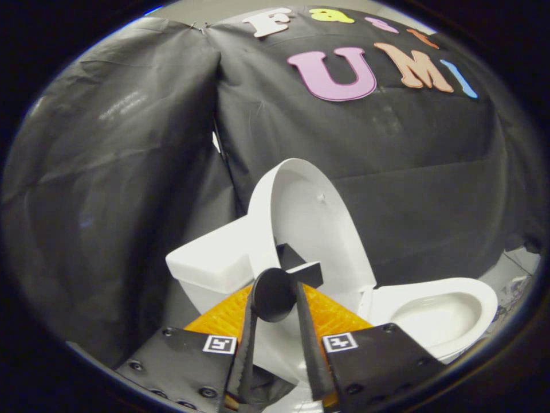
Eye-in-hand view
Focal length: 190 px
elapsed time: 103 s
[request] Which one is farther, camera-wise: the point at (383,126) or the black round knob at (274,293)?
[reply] The point at (383,126).
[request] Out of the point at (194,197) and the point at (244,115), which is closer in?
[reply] The nearer one is the point at (194,197).
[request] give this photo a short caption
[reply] robot gripper facing a white toilet
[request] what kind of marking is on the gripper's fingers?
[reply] each one has a small black and white square tag that looks like a fiducial marker.
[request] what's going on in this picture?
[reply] a gripper with black and orange fingers is in front of a white toilet with its lid up, with black cloth and colorful letters behind it.
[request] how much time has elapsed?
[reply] 103 seconds have elapsed.
